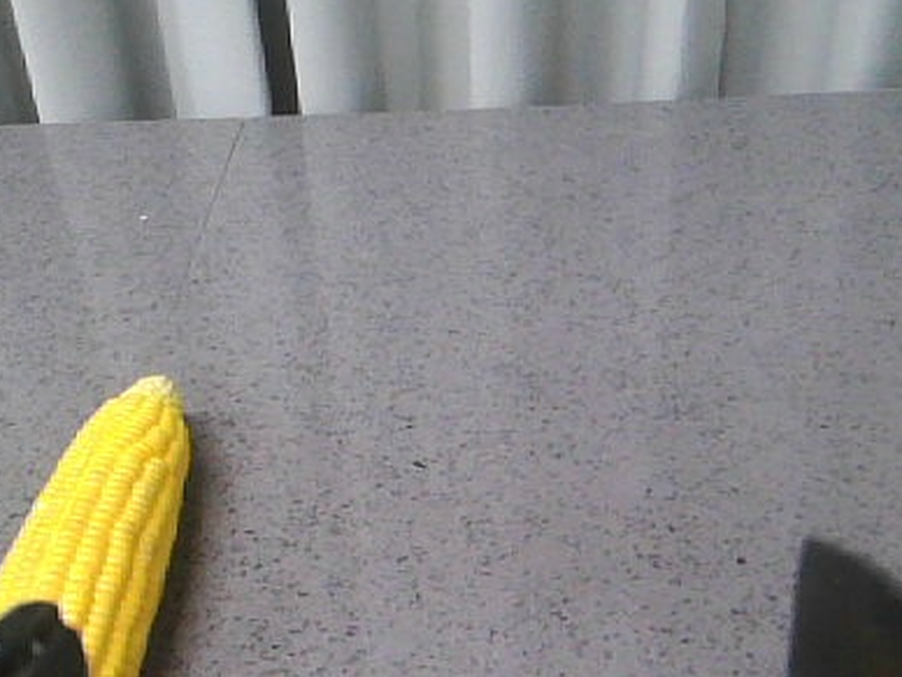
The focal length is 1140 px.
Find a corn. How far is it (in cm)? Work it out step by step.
Location: (91, 550)
Edge pixels: (21, 529), (162, 584)
Size in pixels = sqrt((162 - 21)^2 + (584 - 529)^2) = 151 px
Actual size: about 4.7 cm
Depth = focal length * actual size / size in pixels = 1140 * 4.7 / 151 = 35.5 cm
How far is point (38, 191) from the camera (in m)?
0.67
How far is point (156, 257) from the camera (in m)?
0.60
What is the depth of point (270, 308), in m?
0.55
